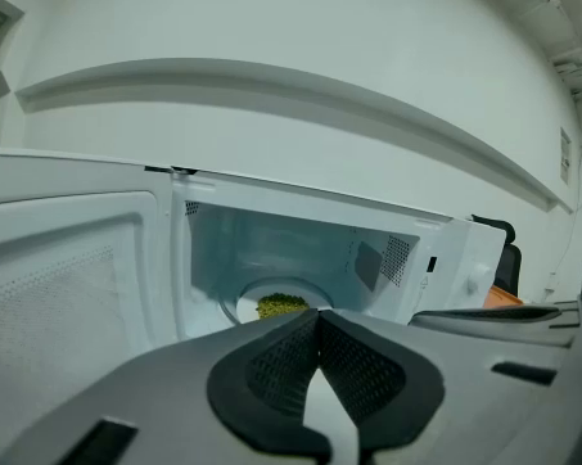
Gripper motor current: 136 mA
[request] What's the z-distance of the spot at pixel (404,105) from the camera? (Unit: mm) Number only.
[reply] 684
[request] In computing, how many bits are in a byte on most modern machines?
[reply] Eight bits
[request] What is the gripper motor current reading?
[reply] 136 mA
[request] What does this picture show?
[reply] It shows a gripper in front of an open white microwave with something yellow-green inside.
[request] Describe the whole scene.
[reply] A white microwave stands with its door open in front of a plain white wall, and there is something yellow-green on a round plate inside. The dark jaws of a gripper are in the foreground. Part of a black object and something orange can be seen off to the right.
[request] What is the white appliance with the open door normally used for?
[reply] It is a microwave, normally used for heating or cooking food.
